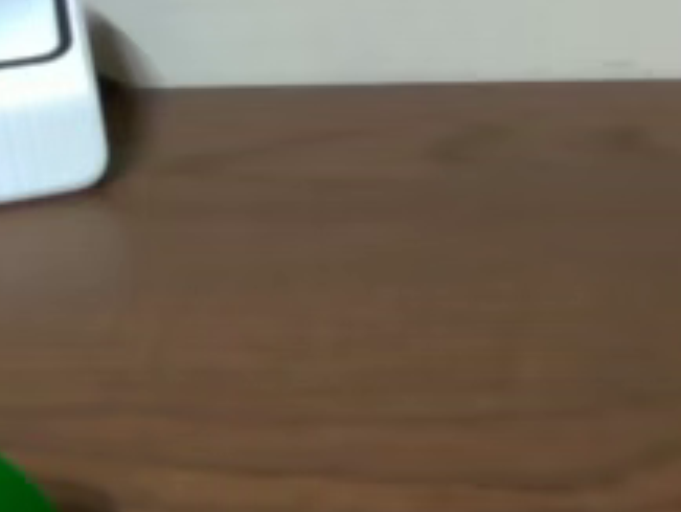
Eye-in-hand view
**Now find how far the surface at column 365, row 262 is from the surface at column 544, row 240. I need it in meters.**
0.080 m

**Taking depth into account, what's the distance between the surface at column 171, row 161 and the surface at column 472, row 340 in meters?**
0.215 m

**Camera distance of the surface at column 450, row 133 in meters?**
0.542 m

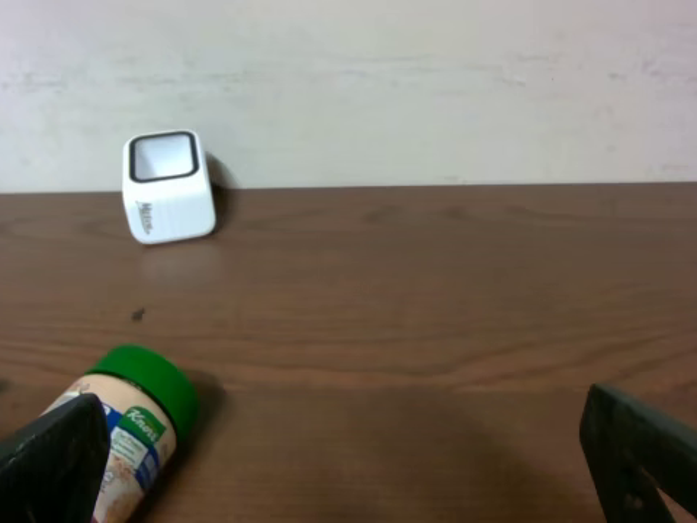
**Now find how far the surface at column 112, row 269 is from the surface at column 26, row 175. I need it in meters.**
0.285 m

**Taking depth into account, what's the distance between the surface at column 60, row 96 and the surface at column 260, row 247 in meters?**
0.330 m

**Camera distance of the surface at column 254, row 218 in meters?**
0.538 m

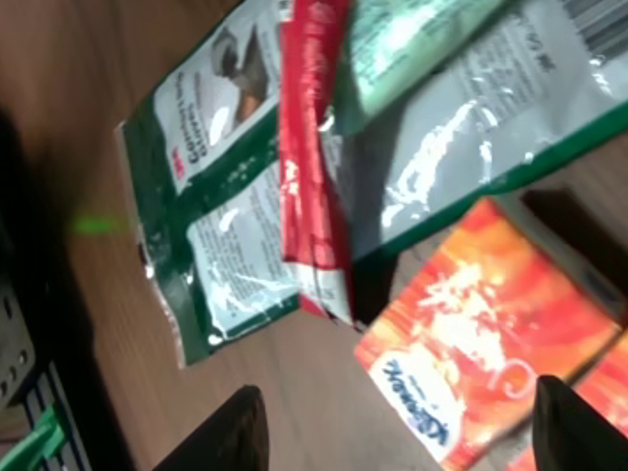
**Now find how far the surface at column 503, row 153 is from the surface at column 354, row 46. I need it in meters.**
0.057 m

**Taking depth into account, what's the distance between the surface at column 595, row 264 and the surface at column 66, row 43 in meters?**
0.349 m

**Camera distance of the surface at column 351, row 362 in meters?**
0.228 m

